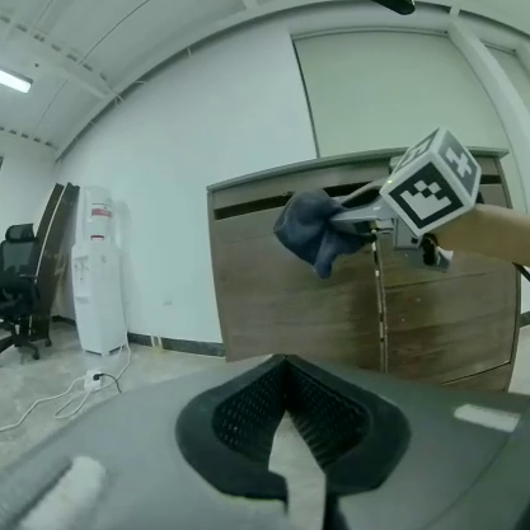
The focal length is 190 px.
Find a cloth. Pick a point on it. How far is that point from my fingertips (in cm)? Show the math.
Where the fingertips would meet: pixel (291, 348), depth ≈ 11.0 cm
Cloth: pixel (314, 230), depth ≈ 26.5 cm
Forward = object depth - fingertip depth = 26.5 - 11.0 = 15.5 cm
Right of the fingertips ≈ 4.3 cm
Down from the fingertips ≈ -9.6 cm
Straight-line distance = √(forward² + right² + down²) = √(15.5² + 4.3² + (-9.6)²) = 18.7 cm
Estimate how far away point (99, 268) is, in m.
1.114
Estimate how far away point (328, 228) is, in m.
0.270
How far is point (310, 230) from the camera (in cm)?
26.3
